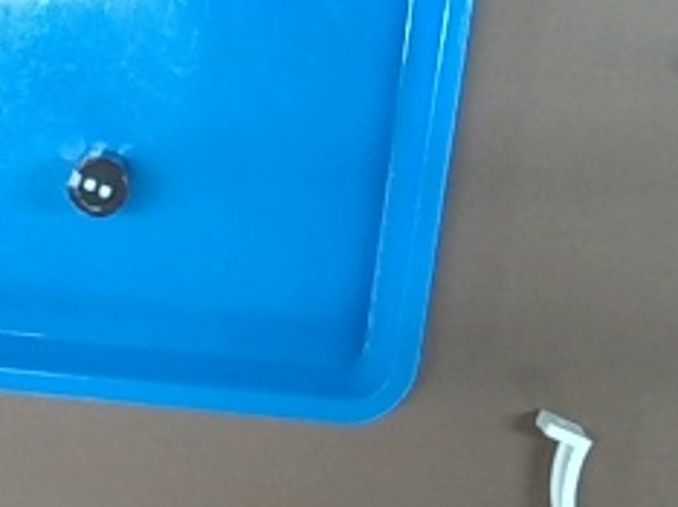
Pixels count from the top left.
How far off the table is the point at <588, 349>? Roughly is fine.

0 mm

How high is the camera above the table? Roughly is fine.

605 mm

